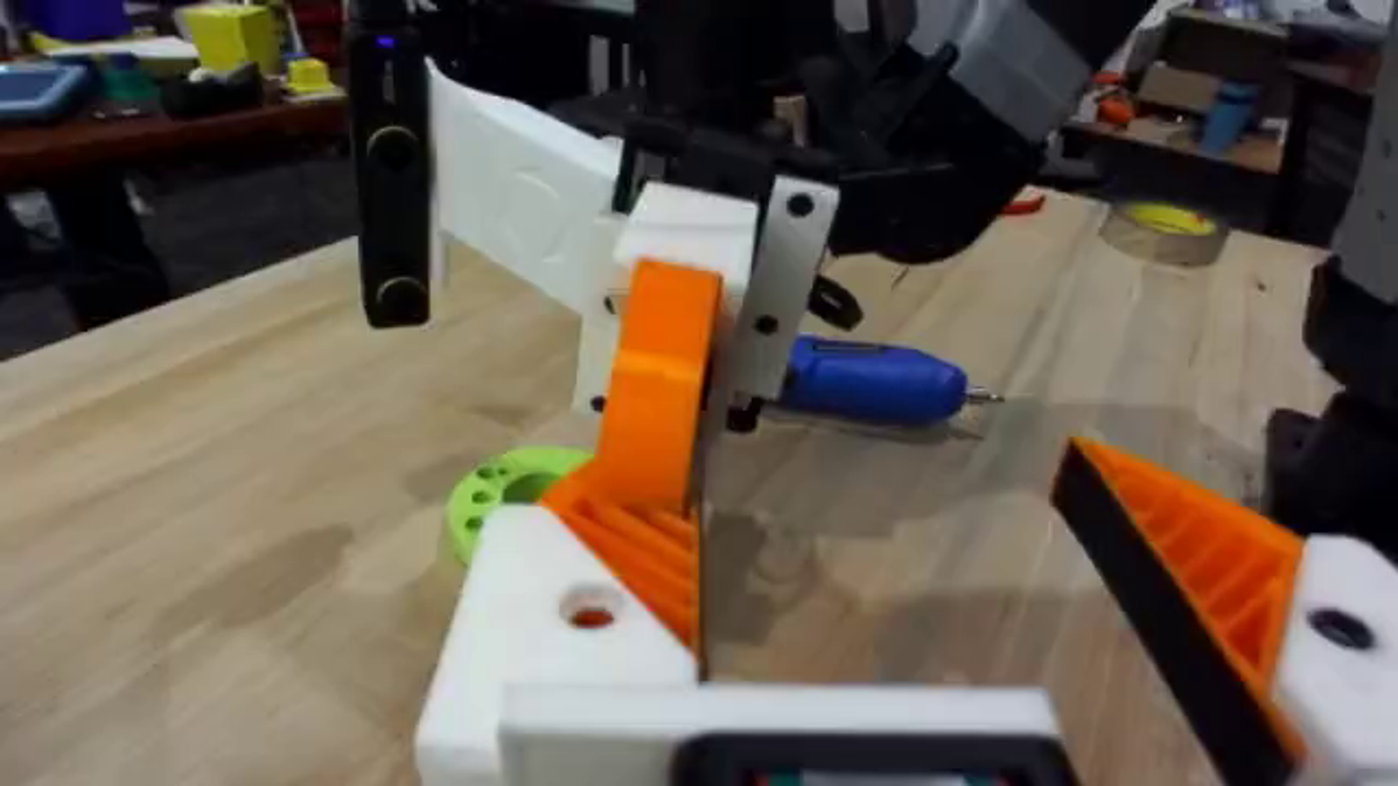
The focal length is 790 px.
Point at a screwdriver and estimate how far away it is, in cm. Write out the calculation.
Pixel: (870, 383)
Endpoints: (885, 425), (896, 347)
Apparent size = sqrt((896 - 885)^2 + (425 - 347)^2) = 79 px
Real size: about 4.8 cm
Depth = focal length * real size / apparent size = 790 * 4.8 / 79 = 48.0 cm
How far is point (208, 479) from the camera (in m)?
0.421
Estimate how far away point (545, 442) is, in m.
0.464
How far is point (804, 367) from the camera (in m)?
0.483
